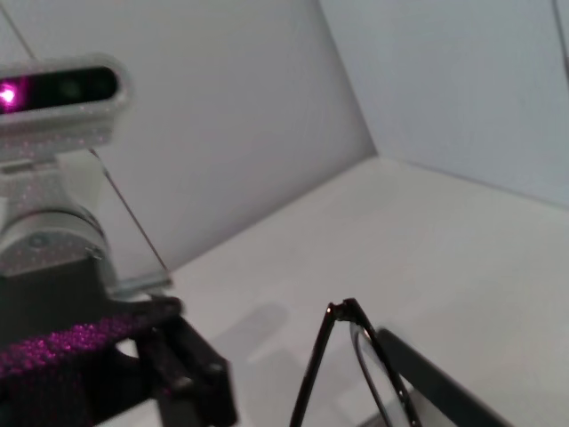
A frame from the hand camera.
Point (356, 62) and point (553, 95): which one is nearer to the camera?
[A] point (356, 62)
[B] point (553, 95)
B
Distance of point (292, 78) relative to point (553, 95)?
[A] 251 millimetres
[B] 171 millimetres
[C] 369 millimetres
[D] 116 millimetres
C
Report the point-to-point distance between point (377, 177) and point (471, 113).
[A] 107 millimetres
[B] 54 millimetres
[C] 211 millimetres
C
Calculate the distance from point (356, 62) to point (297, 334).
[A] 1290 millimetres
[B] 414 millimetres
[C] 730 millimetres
B
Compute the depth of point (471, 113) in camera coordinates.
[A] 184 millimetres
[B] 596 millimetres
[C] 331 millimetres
B
